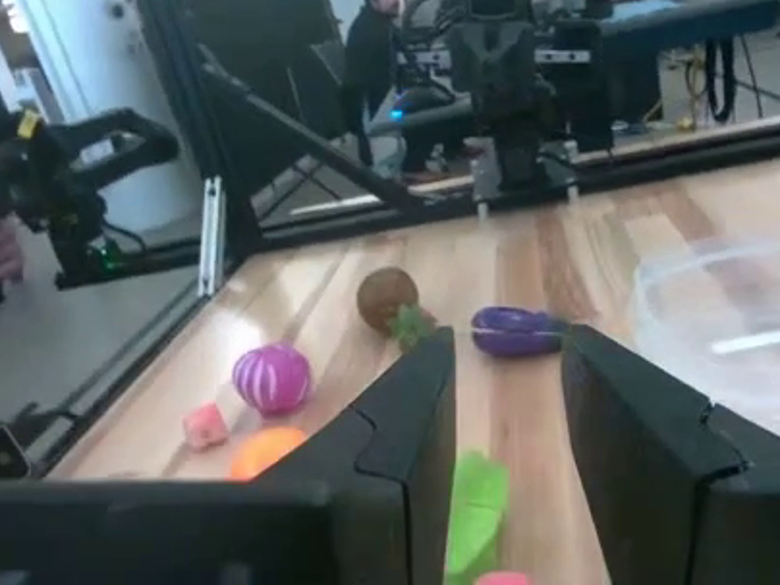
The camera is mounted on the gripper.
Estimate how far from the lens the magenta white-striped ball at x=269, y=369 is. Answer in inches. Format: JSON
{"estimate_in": 16.9}

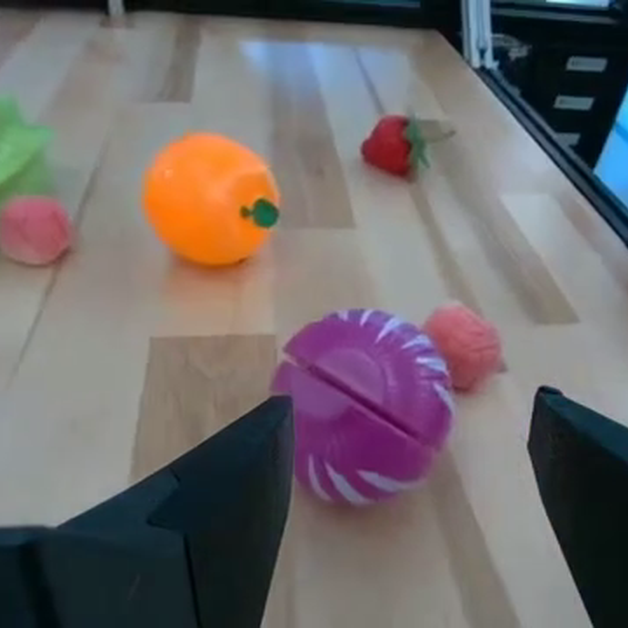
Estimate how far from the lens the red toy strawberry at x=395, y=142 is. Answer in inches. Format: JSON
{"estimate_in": 12.4}

